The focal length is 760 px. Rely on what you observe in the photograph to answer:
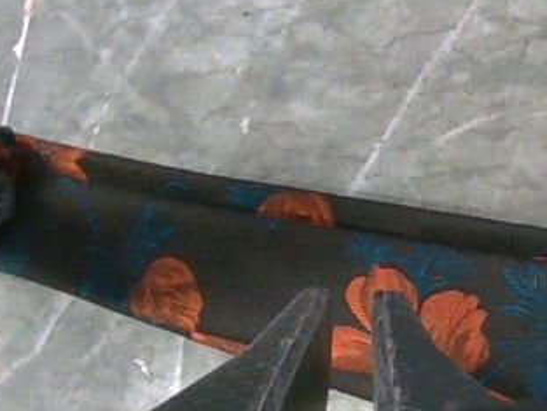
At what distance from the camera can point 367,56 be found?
0.640 ft

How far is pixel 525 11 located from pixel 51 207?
0.461 feet

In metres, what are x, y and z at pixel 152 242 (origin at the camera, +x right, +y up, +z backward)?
(-0.031, -0.010, -0.209)

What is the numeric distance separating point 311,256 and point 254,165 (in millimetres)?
34

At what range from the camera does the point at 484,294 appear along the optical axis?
0.547 feet

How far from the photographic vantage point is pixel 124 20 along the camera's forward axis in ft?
0.757

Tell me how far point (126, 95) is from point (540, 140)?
0.120 meters

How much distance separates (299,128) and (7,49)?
105mm

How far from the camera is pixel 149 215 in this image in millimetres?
210

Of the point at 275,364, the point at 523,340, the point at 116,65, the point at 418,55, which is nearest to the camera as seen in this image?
the point at 275,364

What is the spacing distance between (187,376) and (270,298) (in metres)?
0.039

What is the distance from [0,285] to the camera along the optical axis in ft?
0.806

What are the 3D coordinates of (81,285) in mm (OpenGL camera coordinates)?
(-53, -23, -221)

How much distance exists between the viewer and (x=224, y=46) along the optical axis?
0.704 feet

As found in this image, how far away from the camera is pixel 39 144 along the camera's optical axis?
0.775 feet

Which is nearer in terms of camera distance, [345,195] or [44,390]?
[345,195]

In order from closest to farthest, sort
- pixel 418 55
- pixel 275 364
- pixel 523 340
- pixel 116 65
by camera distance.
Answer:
1. pixel 275 364
2. pixel 523 340
3. pixel 418 55
4. pixel 116 65

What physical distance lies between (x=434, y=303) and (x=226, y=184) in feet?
0.217

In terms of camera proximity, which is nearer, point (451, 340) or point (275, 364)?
point (275, 364)

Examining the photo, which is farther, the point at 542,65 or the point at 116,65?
the point at 116,65

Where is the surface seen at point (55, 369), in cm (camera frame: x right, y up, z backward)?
(-6.4, -4.9, -23.4)

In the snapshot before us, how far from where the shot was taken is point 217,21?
0.216 m

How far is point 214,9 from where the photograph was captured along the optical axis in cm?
21.7
